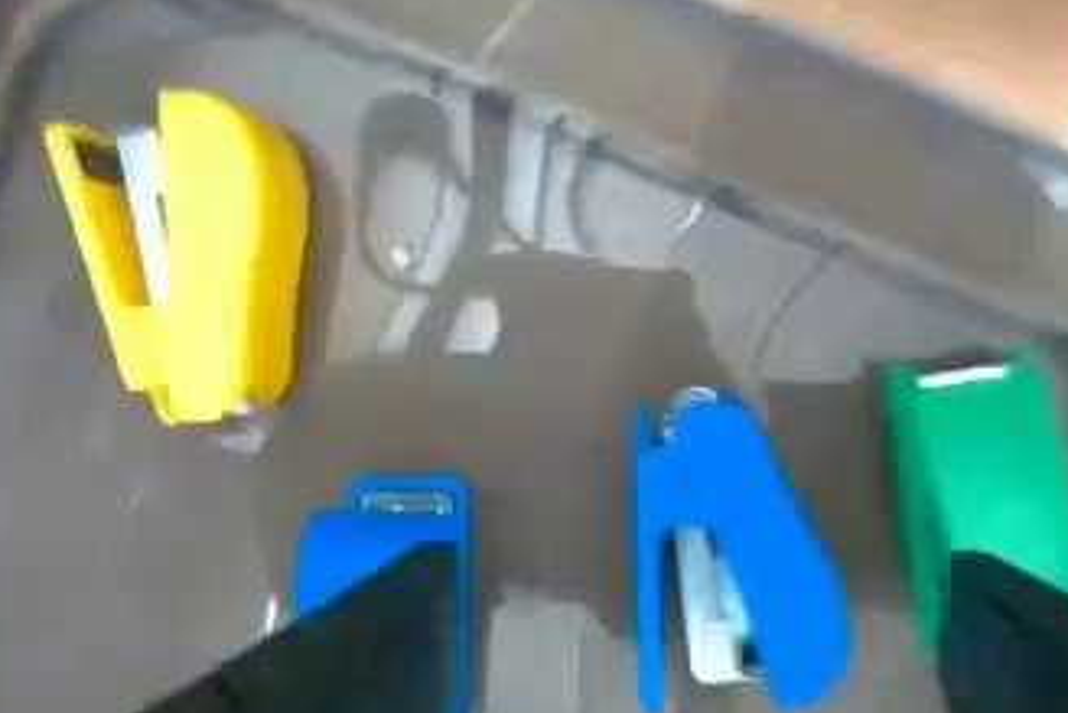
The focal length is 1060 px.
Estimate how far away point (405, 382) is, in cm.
13.8
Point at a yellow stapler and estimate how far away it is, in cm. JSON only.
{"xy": [196, 252], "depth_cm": 11.8}
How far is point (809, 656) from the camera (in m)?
0.120
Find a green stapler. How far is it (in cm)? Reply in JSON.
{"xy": [997, 476], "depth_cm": 12.2}
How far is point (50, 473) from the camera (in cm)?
13.8
